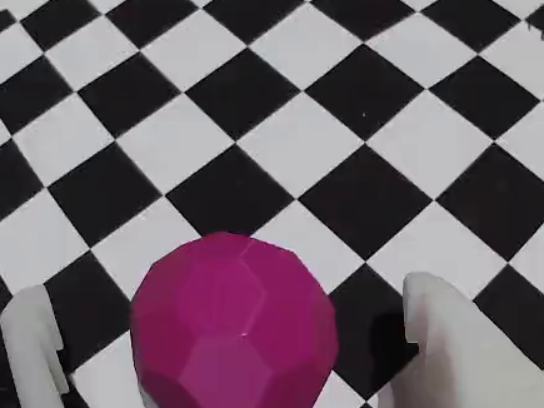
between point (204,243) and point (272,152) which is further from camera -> Farther: point (272,152)
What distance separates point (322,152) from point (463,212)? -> Just about 3.3 centimetres.
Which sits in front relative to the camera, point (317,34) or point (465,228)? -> point (465,228)
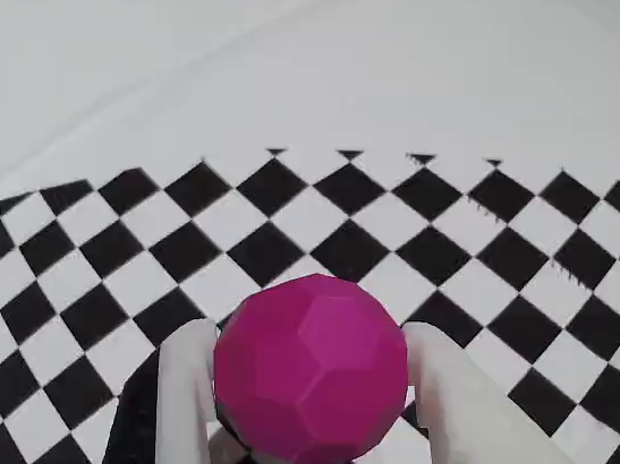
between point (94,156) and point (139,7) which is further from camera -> Farther: point (139,7)
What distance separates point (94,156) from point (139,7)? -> Just about 11.7 centimetres.
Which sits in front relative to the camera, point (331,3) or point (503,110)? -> point (503,110)
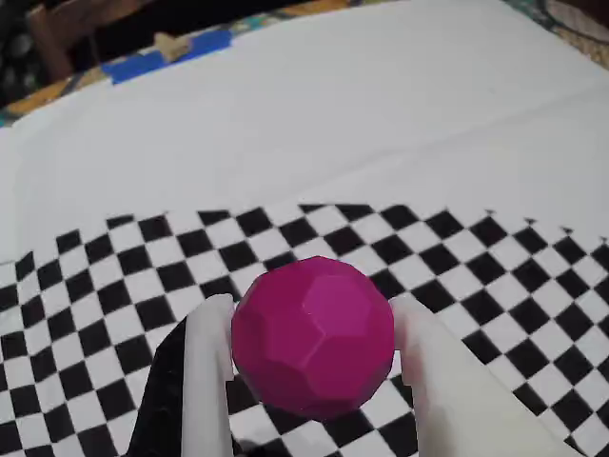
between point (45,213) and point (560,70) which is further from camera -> Farther: point (560,70)
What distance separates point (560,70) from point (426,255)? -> Just about 30.1 centimetres.
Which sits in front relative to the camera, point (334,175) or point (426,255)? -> point (426,255)
